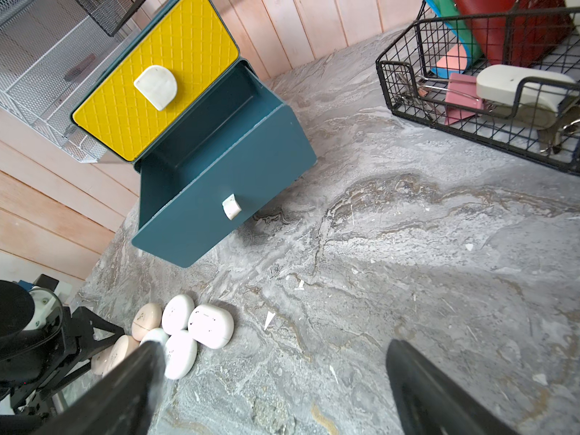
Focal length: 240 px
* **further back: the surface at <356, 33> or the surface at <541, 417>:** the surface at <356, 33>
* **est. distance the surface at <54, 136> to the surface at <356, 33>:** 684 mm
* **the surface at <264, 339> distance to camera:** 262 mm
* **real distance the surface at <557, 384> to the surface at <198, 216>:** 274 mm
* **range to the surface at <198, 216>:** 229 mm
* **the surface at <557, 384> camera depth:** 155 mm
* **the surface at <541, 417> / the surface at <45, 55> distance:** 826 mm
